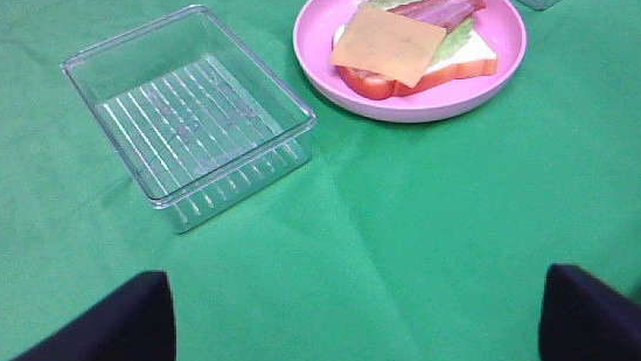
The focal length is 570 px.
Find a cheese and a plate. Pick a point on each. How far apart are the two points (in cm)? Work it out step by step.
Cheese: at (384, 42), depth ≈ 52.1 cm
Plate: at (329, 7), depth ≈ 57.3 cm
Gap in the image plane ≈ 6.9 cm
Depth gap = 57.3 - 52.1 = 5.2 cm
Total distance = √(gap in the image plane² + depth gap²) = √(6.9² + 5.2²) = 8.6 cm
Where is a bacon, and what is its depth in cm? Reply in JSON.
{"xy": [444, 9], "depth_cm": 54.5}
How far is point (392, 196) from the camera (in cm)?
44.2
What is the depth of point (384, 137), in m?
0.48
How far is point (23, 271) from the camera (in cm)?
40.9
